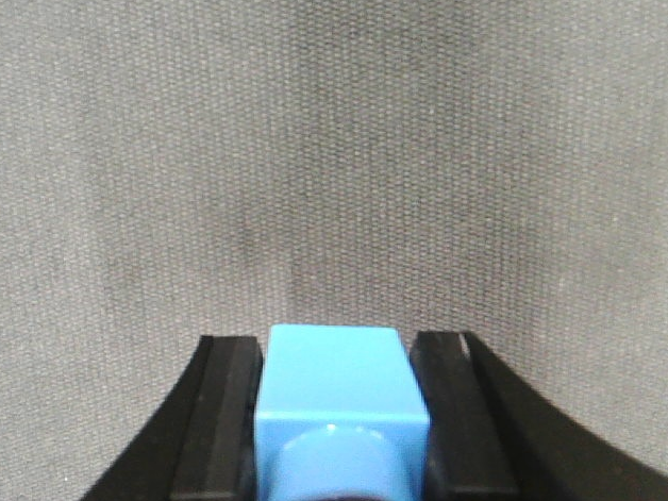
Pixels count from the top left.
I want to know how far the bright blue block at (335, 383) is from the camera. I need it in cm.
9.2cm
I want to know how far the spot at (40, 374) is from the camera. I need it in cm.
16.7cm
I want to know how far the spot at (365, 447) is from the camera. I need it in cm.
8.1cm
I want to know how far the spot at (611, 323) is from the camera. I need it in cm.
15.3cm
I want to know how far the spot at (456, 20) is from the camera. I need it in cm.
13.9cm
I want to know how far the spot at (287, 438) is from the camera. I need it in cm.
8.4cm
